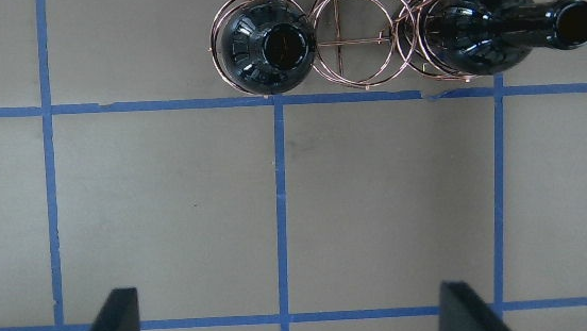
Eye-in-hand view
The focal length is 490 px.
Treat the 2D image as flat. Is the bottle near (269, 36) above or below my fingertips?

above

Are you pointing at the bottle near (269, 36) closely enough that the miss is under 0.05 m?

no

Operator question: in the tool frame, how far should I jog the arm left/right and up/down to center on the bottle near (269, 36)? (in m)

0.001 left, 0.090 up

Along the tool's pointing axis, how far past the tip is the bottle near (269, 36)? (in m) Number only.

0.114

